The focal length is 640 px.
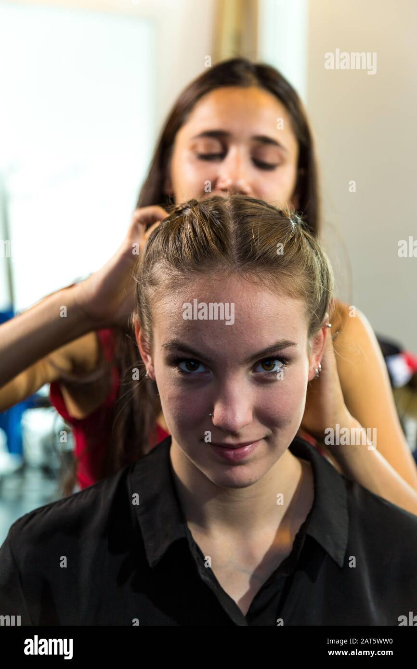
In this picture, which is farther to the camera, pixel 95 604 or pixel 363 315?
pixel 363 315

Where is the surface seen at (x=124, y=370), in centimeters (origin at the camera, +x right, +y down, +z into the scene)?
(-11, 5, 88)

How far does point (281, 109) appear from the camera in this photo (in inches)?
35.7

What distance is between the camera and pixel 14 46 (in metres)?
1.04

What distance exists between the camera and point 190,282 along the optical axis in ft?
2.05

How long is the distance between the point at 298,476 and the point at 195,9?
844mm

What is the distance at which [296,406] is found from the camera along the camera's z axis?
25.3 inches

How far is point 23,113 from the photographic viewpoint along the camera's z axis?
107 cm

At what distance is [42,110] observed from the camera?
3.53 feet

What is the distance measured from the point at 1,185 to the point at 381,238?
62 centimetres

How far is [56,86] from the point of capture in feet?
3.57

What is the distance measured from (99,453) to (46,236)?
0.37 meters

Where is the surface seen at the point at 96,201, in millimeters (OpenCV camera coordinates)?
(-199, -236, 1142)

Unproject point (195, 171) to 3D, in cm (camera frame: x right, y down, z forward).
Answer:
(-2, -22, 86)

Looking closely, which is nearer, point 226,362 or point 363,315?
point 226,362

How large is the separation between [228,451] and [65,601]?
0.25 metres

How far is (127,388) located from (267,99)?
45 centimetres

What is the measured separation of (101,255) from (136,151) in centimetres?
23

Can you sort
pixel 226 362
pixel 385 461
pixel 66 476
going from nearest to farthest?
pixel 226 362, pixel 385 461, pixel 66 476

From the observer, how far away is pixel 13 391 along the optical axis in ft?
2.93

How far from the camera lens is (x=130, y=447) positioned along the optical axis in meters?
0.90

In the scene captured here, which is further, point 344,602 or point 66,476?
point 66,476

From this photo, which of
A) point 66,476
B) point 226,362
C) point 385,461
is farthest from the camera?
point 66,476
